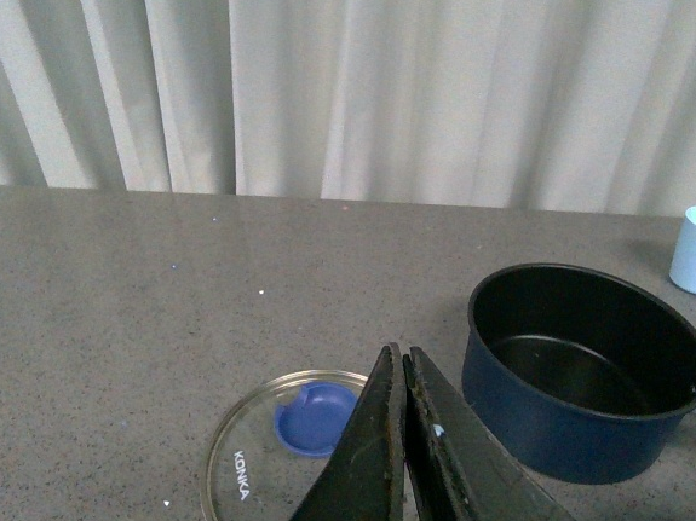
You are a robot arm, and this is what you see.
greater camera distance (the point at 484,439, the point at 656,109) = point at 656,109
front-most of the point at 364,324, the point at 527,71 = point at 364,324
nearest to cam (the point at 455,30|the point at 364,145) = point at 455,30
Distance (the point at 364,145, the point at 364,324) (cm) = 31
